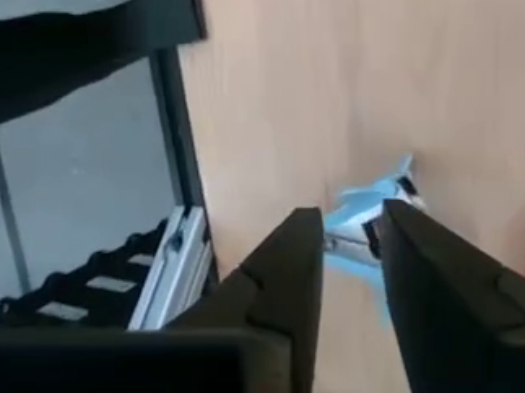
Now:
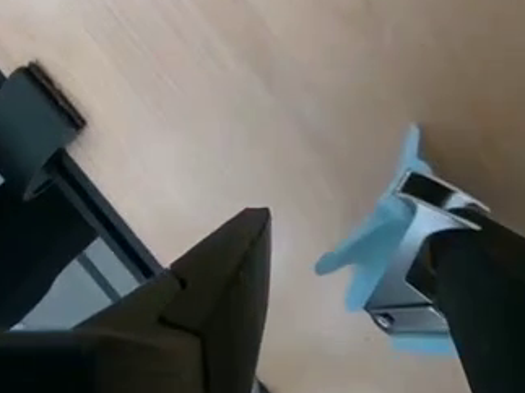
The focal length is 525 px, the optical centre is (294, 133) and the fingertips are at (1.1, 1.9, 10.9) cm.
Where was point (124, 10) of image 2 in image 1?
out of view
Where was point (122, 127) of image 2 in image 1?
[233, 53]
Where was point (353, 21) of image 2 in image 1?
[416, 76]
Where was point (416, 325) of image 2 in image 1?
[349, 253]
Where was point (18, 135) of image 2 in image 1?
[144, 24]
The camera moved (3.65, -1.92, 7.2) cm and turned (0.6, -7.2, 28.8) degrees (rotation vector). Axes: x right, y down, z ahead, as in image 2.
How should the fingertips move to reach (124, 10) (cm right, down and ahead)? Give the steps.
Same point in image 1: out of view, so can't triangulate
Depth by eye ≈ 12.6 cm
Right of the camera = (x - centre x) * depth / focal length = (124 - 294) * 12.6 / 525 = -4.1 cm
Down from the camera = (y - centre y) * depth / focal length = (10 - 133) * 12.6 / 525 = -3.0 cm
Offset = (right, down, depth) - fingertips = (-4.1, -3.0, 12.6) - (1.1, 1.9, 10.9) = (-5.2, -4.9, 1.7) cm
Between the fingers? no
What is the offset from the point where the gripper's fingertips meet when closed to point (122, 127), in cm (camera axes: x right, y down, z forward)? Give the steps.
Same point in image 1: (233, 53)
Lens distortion: small
With the camera's turn undone = (233, 53) rotated by (-0.6, 7.2, -28.8) degrees = (267, 82)
Shift in x = 267 - 122 = 145 px
Pixels from centre = 267 - 294 = -27 px
Depth = (focal length * move right - pixels from centre * move ahead) / shift = (525 * 3.65 - (-27) * 7.2) / 145 = (1916.25 - (-194.4)) / 145 = 2110.65 / 145 = 14.6 cm
Right of the camera = (x - centre x) * depth / focal length = (122 - 294) * 14.6 / 525 = -4.8 cm
Down from the camera = (y - centre y) * depth / focal length = (127 - 133) * 14.6 / 525 = -0.2 cm
Offset = (right, down, depth) - fingertips = (-4.8, -0.2, 14.6) - (1.1, 1.9, 10.9) = (-5.9, -2.1, 3.7) cm
Between the fingers? no
